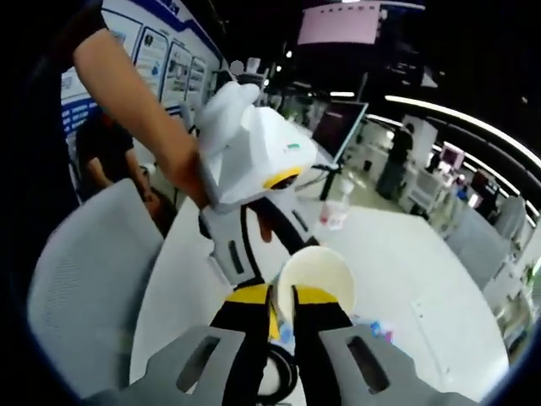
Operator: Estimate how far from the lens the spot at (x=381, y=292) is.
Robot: ~340 millimetres.
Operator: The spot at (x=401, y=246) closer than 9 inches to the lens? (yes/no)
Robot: No.
